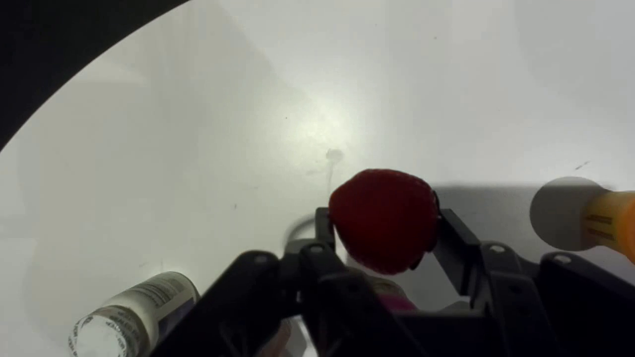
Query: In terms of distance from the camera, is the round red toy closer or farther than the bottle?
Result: closer
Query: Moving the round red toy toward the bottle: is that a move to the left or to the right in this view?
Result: left
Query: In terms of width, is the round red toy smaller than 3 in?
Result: yes
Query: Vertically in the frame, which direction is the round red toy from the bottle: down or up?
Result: up
